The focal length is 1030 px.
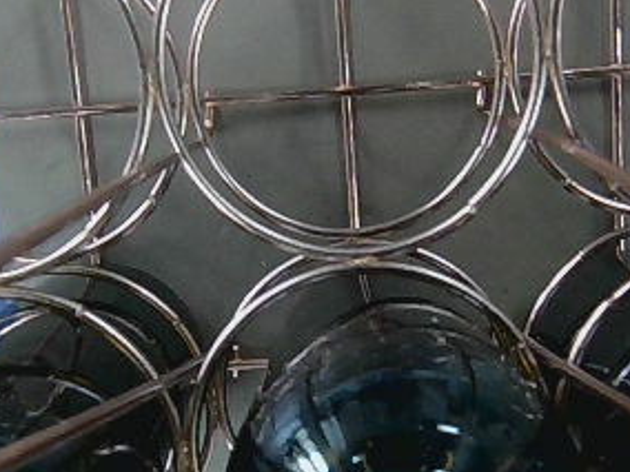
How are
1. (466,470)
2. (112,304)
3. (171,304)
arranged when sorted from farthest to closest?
(171,304)
(112,304)
(466,470)

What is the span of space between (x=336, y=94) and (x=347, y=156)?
0.80 inches

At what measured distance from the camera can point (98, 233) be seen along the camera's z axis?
13.36 inches

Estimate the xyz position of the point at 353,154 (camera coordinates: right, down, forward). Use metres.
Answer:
(0.013, -0.027, 0.345)

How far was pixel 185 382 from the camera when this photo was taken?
0.982 feet

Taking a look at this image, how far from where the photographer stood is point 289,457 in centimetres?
18.9

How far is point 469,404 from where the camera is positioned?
18.7 centimetres

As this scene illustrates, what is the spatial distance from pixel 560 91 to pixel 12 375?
19.1 cm

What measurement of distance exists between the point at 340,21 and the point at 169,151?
0.070 metres

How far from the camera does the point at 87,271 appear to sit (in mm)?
336

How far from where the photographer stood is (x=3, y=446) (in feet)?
0.635

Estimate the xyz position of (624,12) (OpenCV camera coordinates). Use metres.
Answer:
(0.100, -0.072, 0.342)

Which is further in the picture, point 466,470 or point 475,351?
point 475,351

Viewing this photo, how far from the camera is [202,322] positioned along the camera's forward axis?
1.152 feet

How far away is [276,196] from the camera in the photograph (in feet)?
1.145

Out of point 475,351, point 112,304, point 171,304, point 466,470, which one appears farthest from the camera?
point 171,304

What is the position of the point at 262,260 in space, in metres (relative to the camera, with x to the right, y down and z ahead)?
(-0.018, 0.008, 0.349)

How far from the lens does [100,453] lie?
20.9 centimetres

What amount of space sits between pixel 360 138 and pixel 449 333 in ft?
0.483

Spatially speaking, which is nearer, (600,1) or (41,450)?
(41,450)

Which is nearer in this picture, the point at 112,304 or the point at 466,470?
the point at 466,470

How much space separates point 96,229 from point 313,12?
0.099m

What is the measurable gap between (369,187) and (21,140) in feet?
0.383
